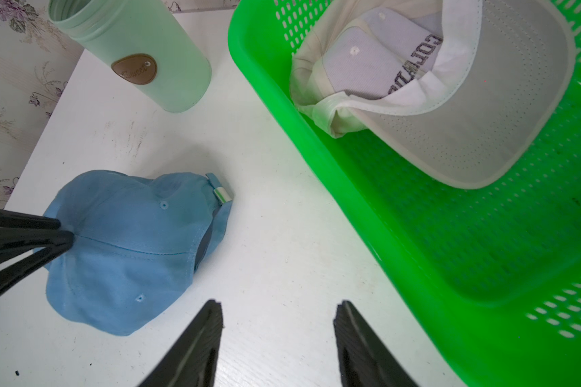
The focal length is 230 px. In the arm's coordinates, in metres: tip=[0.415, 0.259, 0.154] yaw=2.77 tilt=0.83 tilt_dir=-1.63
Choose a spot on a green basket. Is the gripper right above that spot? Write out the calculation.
Green basket: pixel (486, 256)
Where the gripper would land: (322, 284)
Gap right in the image ≈ 0.137 m
Gap up in the image ≈ 0.025 m
Image right, in the arm's axes = (cos(yaw), sin(yaw)) = (cos(2.77), sin(2.77)) = (-0.932, 0.363)
Image up, in the arm's axes = (-sin(yaw), cos(yaw)) = (-0.363, -0.932)
Move = gap right × image right + gap up × image up = 0.137 × (-0.932, 0.363) + 0.025 × (-0.363, -0.932) = (-0.137, 0.026) m
New position = tip + move = (0.415, 0.259) + (-0.137, 0.026) = (0.278, 0.285) m
Length of the move = √((-0.137)² + 0.026²) = 0.139 m
Lined up (within 0.02 m)? 0.139 ≥ 0.02, so no
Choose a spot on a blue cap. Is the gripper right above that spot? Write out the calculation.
Blue cap: pixel (146, 227)
Where the gripper would land: (322, 284)
Gap right in the image ≈ -0.138 m
Gap up in the image ≈ 0.045 m
Image right, in the arm's axes = (cos(yaw), sin(yaw)) = (cos(2.77), sin(2.77)) = (-0.932, 0.363)
Image up, in the arm's axes = (-sin(yaw), cos(yaw)) = (-0.363, -0.932)
Move = gap right × image right + gap up × image up = -0.138 × (-0.932, 0.363) + 0.045 × (-0.363, -0.932) = (0.112, -0.092) m
New position = tip + move = (0.415, 0.259) + (0.112, -0.092) = (0.527, 0.167) m
Length of the move = √(0.112² + (-0.092)²) = 0.145 m
Lined up (within 0.02 m)? 0.145 ≥ 0.02, so no
